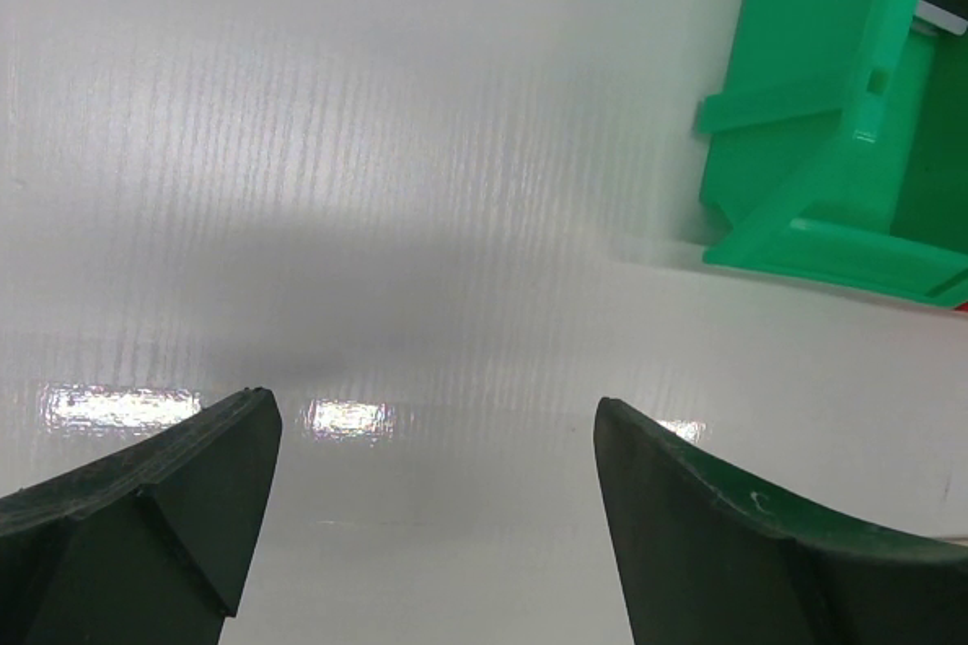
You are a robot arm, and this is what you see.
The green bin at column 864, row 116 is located 14.7 cm from the end effector's fingertips.
